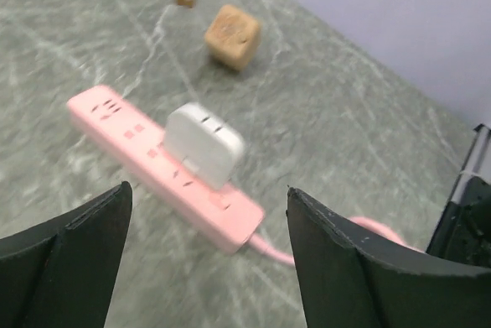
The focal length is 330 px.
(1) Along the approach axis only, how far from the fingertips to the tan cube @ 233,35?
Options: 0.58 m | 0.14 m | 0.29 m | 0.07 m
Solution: 0.29 m
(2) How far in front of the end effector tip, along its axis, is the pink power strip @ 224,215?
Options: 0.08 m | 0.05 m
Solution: 0.05 m
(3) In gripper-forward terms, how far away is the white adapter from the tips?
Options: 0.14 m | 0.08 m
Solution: 0.08 m
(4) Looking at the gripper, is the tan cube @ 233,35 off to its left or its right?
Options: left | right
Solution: right
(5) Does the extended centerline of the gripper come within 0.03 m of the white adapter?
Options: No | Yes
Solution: No
